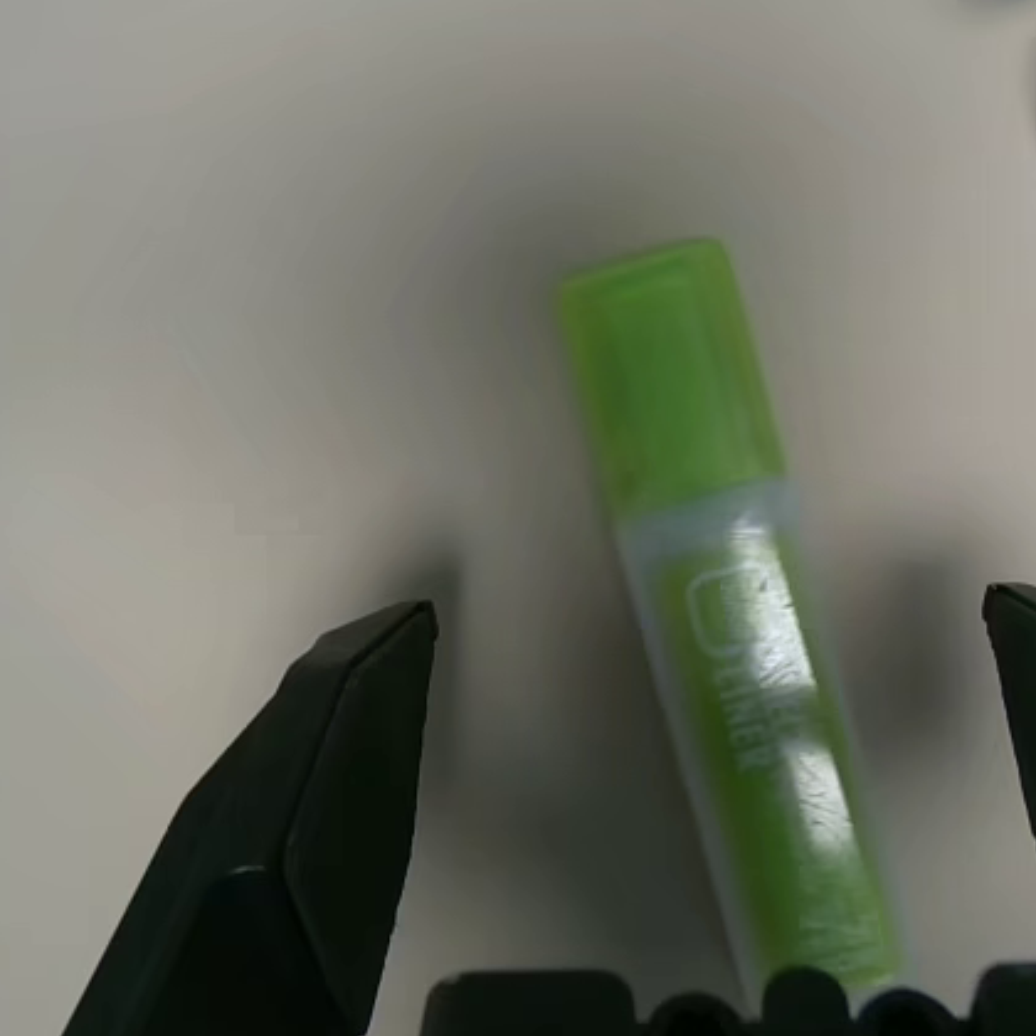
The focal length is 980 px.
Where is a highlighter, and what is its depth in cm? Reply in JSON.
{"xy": [728, 667], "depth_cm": 13.5}
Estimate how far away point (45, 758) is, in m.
0.14
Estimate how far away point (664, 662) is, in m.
0.14
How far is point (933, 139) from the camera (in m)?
0.14
